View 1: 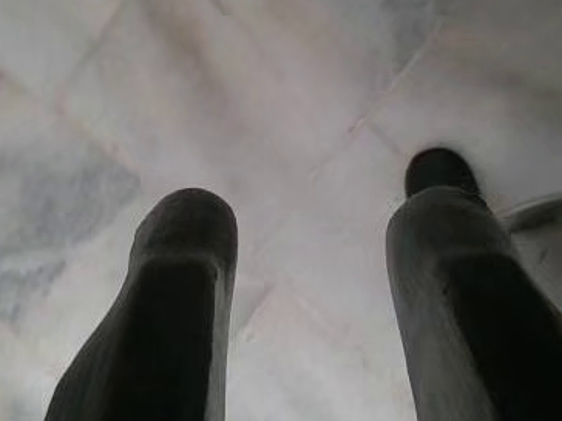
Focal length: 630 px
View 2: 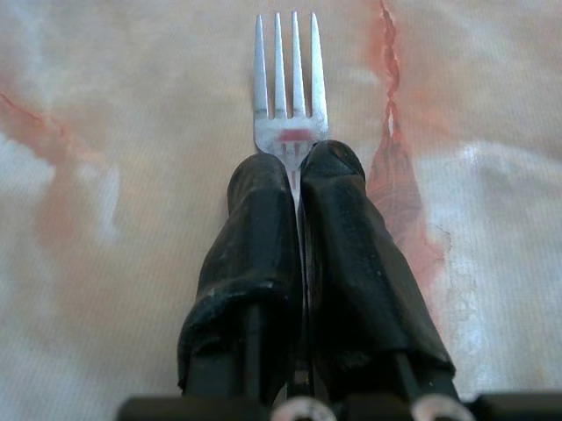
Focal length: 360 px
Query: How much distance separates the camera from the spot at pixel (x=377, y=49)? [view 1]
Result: 58.4 cm
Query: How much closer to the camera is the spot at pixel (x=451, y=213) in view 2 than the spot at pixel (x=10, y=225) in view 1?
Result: 57.0 cm
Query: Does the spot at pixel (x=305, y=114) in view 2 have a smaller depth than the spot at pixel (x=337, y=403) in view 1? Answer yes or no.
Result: yes
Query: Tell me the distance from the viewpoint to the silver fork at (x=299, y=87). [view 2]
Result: 12.1 cm
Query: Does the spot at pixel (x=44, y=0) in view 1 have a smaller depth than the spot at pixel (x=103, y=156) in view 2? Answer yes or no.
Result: no
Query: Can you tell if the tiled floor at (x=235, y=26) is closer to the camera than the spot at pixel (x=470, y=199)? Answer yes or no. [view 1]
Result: no
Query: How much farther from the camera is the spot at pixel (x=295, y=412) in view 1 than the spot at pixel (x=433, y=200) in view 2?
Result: 53.9 cm
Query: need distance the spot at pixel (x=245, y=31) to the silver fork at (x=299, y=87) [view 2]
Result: 3.2 cm
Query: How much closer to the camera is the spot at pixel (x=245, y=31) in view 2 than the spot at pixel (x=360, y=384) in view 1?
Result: 49.5 cm
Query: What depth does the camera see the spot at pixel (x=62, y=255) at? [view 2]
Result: 9.7 cm
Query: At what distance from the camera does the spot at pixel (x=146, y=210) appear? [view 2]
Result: 10.3 cm
